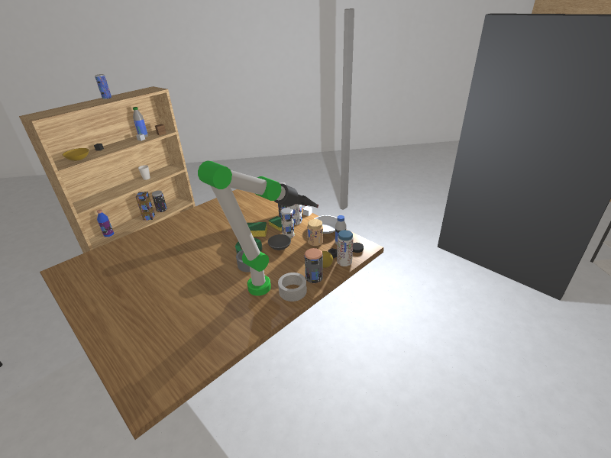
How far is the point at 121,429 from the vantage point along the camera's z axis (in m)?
1.636

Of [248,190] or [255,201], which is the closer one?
[248,190]

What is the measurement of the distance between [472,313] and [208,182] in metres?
1.819

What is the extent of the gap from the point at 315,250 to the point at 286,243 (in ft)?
0.887

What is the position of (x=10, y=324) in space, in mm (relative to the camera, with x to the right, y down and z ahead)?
(-1802, 581, 2198)

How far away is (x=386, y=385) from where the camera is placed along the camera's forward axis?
1770 mm

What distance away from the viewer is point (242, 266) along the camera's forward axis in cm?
141.2

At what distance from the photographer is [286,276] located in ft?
4.333

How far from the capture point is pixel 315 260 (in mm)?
1288

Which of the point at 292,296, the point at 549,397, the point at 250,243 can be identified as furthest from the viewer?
the point at 549,397

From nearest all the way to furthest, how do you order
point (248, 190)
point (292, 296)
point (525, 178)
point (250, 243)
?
point (248, 190) < point (250, 243) < point (292, 296) < point (525, 178)

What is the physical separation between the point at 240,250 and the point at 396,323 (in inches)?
43.86

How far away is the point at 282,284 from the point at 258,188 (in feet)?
1.292

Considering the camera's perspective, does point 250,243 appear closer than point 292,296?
Yes

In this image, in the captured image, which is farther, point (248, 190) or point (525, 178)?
point (525, 178)

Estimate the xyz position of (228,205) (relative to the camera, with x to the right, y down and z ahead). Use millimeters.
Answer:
(-225, -68, 1055)

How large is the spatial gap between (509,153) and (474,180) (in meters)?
0.267

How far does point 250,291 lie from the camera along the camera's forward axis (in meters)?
1.307

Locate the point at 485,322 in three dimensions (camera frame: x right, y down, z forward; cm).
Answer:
(103.9, 54.1, 207.9)

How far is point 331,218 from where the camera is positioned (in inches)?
66.59

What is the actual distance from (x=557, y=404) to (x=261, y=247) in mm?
1540

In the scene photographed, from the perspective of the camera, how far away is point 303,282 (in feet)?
4.224

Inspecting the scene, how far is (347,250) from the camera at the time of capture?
54.34 inches
